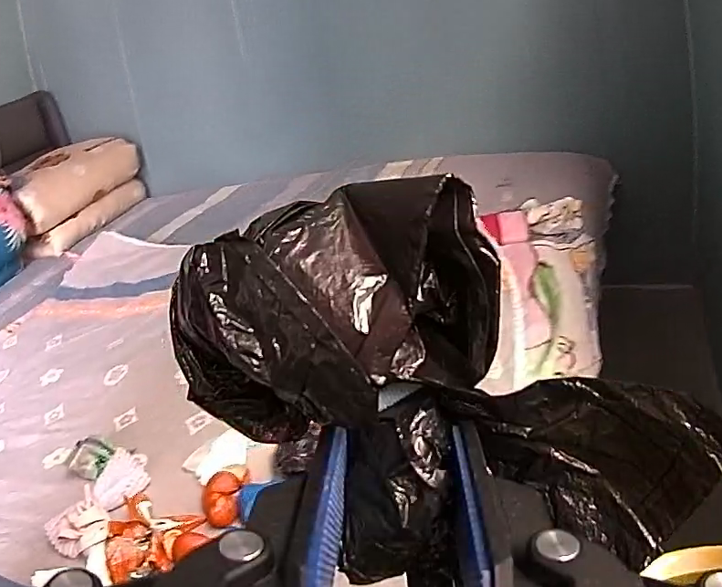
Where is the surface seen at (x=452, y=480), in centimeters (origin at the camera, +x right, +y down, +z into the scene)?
(1.8, 3.8, 10.8)

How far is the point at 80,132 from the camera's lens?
2347mm

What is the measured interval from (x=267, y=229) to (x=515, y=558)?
0.308ft

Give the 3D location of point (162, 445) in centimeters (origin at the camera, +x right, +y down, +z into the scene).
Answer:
(-26.6, 20.0, 69.8)

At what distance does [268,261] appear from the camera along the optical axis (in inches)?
4.98

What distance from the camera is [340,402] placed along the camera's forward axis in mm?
115

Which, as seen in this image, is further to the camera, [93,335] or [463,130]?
[463,130]

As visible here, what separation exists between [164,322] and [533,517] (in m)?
0.991

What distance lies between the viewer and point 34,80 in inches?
91.91

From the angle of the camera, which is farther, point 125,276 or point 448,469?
point 125,276

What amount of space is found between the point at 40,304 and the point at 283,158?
3.557ft

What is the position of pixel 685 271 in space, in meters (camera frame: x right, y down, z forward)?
(1.058, -0.073, 1.618)

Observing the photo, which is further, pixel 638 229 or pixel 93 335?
pixel 638 229

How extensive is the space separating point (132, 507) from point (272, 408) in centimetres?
50.4

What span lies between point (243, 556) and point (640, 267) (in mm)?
1863

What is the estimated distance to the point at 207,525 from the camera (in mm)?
553

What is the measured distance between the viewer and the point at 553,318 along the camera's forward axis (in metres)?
0.761

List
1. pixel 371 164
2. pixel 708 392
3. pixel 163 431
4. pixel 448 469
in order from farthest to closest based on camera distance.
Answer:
pixel 371 164 > pixel 708 392 > pixel 163 431 > pixel 448 469

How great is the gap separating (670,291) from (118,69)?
230.1 cm

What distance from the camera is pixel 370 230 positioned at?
136 mm

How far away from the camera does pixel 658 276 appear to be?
1668mm

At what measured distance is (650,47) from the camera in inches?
53.38

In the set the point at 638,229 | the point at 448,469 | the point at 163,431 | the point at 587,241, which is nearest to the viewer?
the point at 448,469
